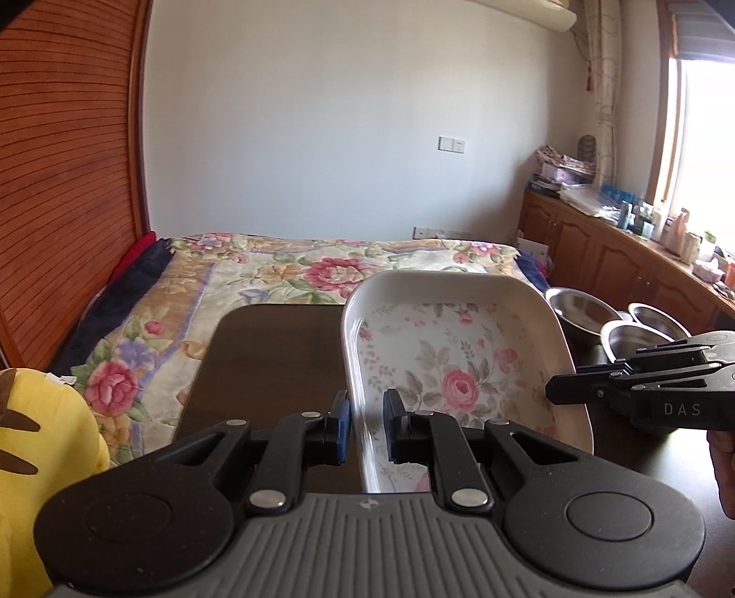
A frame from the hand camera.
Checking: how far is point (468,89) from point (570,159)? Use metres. 0.76 m
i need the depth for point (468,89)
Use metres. 1.67 m
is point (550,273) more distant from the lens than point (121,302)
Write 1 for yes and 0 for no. 1
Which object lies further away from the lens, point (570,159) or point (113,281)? point (570,159)
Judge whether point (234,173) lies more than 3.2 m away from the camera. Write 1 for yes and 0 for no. 0
